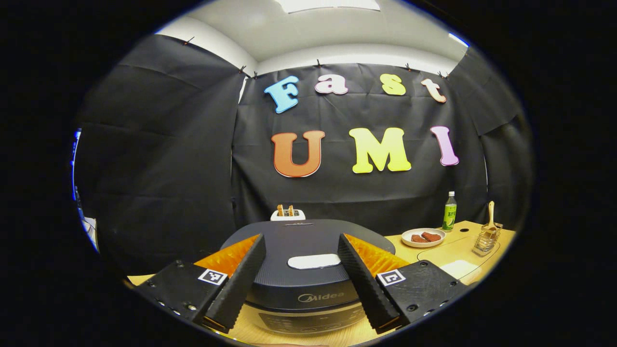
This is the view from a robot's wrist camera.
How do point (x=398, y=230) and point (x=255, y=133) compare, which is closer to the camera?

point (x=398, y=230)

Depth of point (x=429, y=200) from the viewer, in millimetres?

655

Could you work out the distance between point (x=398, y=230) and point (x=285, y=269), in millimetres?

806

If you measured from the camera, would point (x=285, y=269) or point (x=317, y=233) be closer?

point (x=285, y=269)

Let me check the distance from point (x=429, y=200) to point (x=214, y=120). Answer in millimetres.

1356

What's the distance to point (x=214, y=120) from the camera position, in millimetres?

750

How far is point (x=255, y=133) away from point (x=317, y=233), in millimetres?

866

